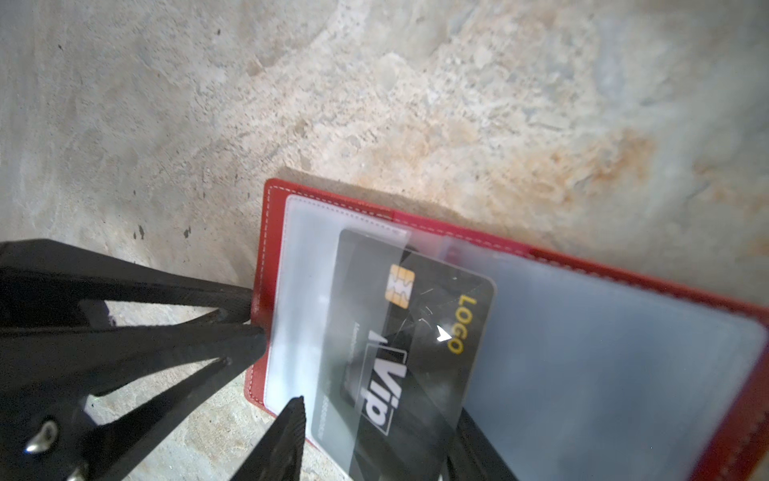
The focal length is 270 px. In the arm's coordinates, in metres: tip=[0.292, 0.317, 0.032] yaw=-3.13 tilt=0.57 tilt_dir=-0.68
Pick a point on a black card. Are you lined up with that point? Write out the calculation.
Black card: at (449, 375)
Where the gripper would land: (367, 414)
Offset right in the picture ≈ 0.027 m
Offset up in the picture ≈ 0.022 m
Picture right, in the arm's axes = (cos(yaw), sin(yaw)) = (cos(-3.13), sin(-3.13)) = (-1.000, -0.012)
Picture up, in the arm's axes = (-sin(yaw), cos(yaw)) = (0.012, -1.000)
Move = offset right · picture right + offset up · picture up = 0.027 · (-1.000, -0.012) + 0.022 · (0.012, -1.000) = (-0.027, -0.022) m
Target = tip + move = (0.292, 0.317) + (-0.027, -0.022) = (0.265, 0.295) m
Length of the move = √((-0.027)² + (-0.022)²) = 0.035 m
Lined up (within 0.02 m)? 0.035 ≥ 0.02, so no
